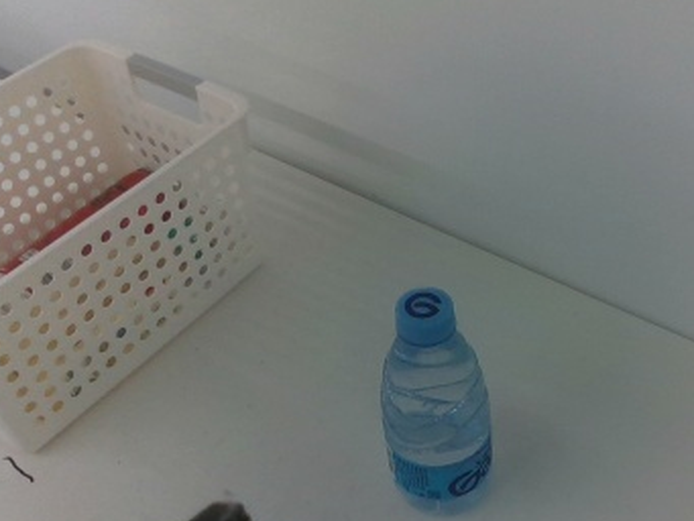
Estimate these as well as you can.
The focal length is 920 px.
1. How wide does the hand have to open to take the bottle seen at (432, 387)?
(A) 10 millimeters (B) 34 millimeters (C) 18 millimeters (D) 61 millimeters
D
